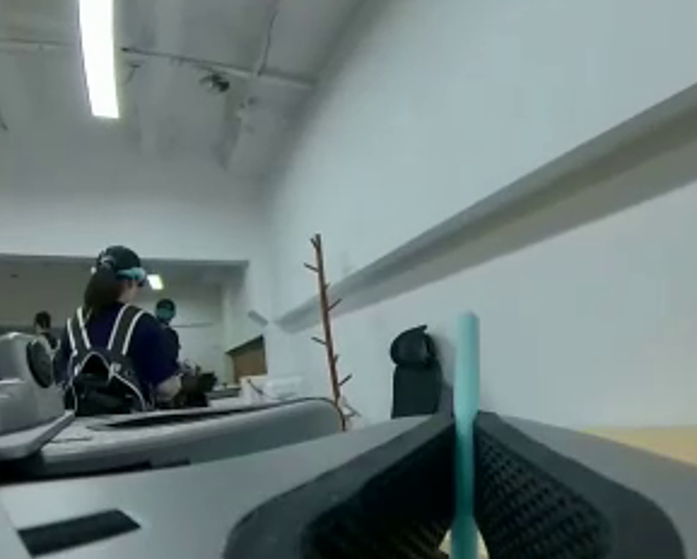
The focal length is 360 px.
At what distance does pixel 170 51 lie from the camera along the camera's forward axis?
2477 mm

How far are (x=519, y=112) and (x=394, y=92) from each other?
31.80 inches

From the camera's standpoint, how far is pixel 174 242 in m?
3.738

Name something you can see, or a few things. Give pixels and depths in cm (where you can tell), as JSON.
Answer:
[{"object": "straw", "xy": [469, 519], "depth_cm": 10.1}, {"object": "person", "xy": [121, 340]}]

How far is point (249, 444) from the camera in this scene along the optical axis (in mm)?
116

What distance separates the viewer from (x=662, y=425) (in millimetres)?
683

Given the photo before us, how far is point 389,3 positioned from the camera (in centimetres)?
162.0

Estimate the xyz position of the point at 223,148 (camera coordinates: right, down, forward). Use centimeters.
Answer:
(-136.9, -133.9, 380.2)

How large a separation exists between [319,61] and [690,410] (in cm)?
290.1

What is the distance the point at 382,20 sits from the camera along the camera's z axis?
5.504ft

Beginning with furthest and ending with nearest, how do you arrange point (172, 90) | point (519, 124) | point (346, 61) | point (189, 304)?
1. point (189, 304)
2. point (172, 90)
3. point (346, 61)
4. point (519, 124)

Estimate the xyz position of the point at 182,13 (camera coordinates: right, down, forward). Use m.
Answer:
(-1.248, -1.729, 2.148)

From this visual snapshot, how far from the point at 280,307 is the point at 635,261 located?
294.9 centimetres

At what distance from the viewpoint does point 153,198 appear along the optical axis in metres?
3.709

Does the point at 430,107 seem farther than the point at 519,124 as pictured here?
Yes

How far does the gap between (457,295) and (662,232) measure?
0.833m

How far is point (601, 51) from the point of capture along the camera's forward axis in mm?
632

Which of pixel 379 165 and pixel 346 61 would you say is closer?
pixel 379 165
